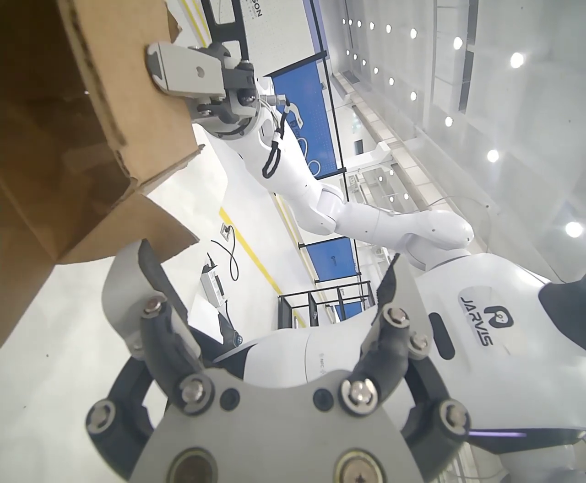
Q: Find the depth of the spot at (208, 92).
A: 0.12 meters.
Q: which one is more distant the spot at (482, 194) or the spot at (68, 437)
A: The spot at (482, 194).
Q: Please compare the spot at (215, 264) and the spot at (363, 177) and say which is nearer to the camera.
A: The spot at (215, 264).
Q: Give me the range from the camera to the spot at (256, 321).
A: 2.04 meters.
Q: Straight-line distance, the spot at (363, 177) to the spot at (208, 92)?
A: 6.30 meters.
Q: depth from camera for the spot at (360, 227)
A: 0.52 meters.
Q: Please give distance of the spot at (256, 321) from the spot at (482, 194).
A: 4.75 meters.
